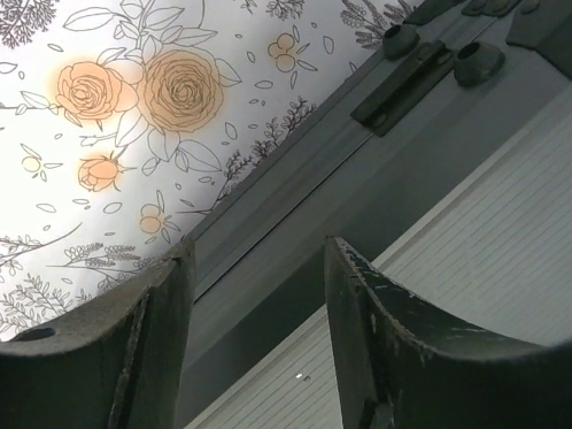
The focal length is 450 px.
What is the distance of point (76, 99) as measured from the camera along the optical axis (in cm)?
19.2

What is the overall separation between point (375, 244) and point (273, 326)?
0.148 feet

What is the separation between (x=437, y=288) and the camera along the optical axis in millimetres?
168

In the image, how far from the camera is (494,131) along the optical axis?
0.475ft

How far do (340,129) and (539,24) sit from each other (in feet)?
0.261

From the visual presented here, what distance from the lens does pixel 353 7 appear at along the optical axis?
209 millimetres

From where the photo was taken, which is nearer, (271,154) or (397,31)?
(397,31)

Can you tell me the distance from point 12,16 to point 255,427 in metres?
0.189

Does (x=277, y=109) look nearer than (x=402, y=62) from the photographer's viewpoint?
No

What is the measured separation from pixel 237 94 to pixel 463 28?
0.333ft

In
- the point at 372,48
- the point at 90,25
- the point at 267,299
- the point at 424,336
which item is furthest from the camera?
the point at 372,48

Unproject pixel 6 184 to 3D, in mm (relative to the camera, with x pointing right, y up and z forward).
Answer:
(-130, 14, 202)

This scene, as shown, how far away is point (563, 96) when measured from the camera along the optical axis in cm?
14.2

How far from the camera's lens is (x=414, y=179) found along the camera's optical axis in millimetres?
149

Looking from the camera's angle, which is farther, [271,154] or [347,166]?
[271,154]

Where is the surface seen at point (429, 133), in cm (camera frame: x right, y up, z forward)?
(4.8, 2.7, 15.2)

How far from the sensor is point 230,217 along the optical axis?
21.6 centimetres

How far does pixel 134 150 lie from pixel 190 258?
0.098 metres

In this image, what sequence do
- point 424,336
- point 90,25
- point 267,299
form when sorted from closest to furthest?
point 424,336 → point 267,299 → point 90,25

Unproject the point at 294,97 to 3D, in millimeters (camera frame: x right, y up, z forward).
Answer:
(4, 58, 222)

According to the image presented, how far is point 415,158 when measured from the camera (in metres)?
0.150

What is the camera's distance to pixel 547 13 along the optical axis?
0.147m

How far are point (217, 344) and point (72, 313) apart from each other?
8.3 cm
